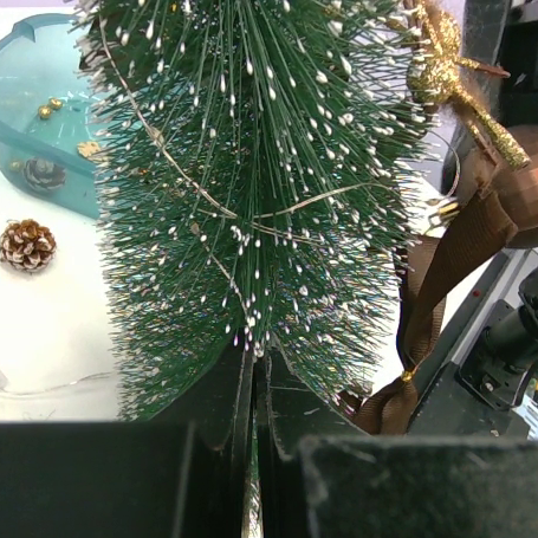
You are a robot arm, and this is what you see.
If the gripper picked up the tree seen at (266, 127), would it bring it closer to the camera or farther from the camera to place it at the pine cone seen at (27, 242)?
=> farther
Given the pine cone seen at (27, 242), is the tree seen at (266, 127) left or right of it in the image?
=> right
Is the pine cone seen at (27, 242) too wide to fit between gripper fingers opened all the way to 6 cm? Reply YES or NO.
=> NO
